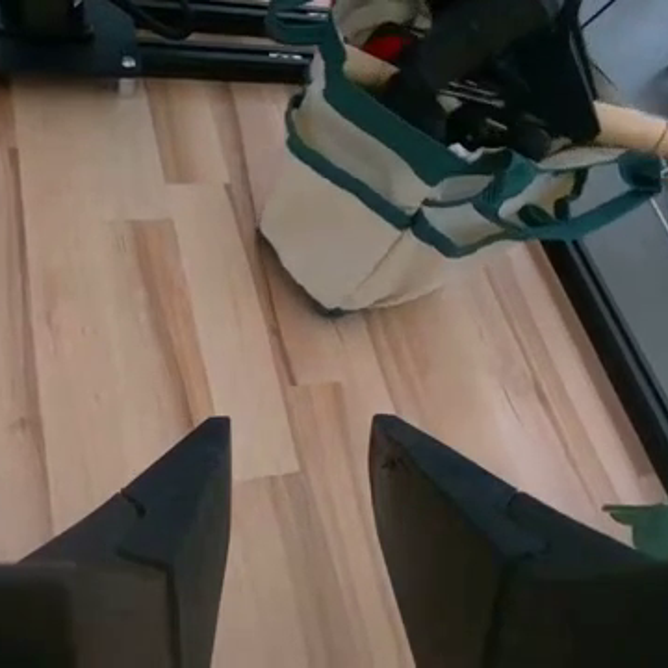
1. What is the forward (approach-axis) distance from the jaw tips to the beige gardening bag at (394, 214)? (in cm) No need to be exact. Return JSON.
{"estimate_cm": 21}
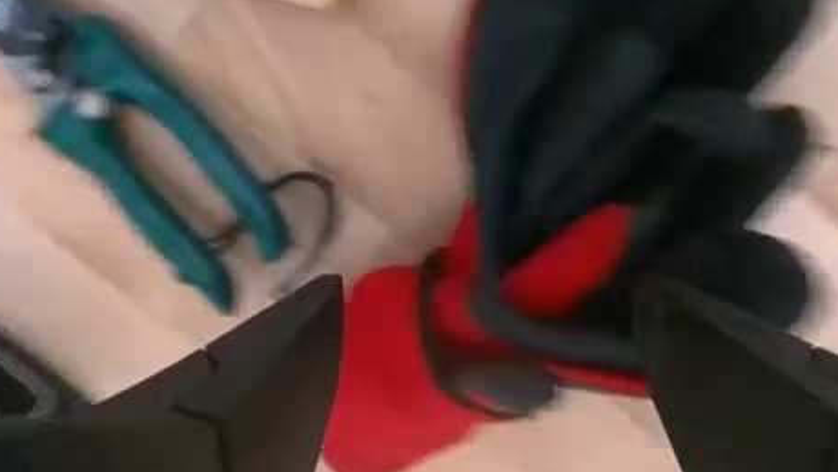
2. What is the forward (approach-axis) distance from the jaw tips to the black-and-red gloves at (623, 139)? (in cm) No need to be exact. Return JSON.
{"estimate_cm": 4}
